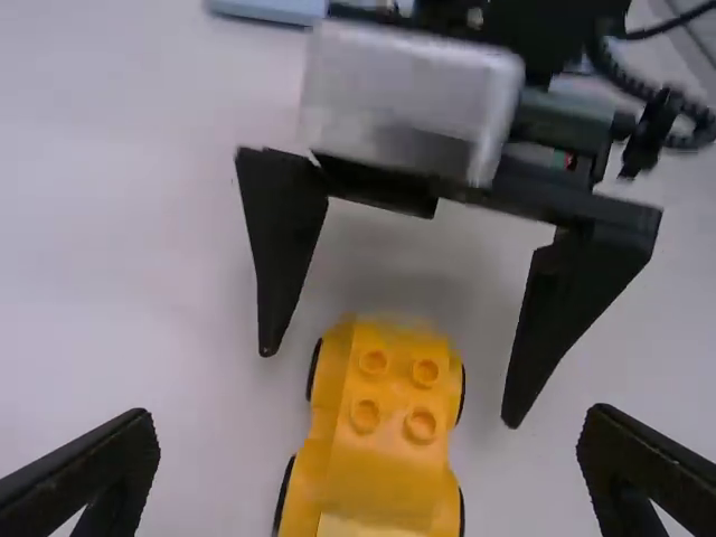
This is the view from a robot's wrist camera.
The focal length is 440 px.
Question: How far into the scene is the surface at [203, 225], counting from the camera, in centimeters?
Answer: 23.6 cm

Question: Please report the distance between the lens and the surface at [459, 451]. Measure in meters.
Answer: 0.178 m

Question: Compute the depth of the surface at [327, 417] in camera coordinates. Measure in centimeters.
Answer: 14.8 cm

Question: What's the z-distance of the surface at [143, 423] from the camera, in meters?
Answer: 0.090 m

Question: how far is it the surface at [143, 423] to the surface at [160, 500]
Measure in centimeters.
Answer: 8.8 cm

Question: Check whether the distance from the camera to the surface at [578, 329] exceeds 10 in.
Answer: no

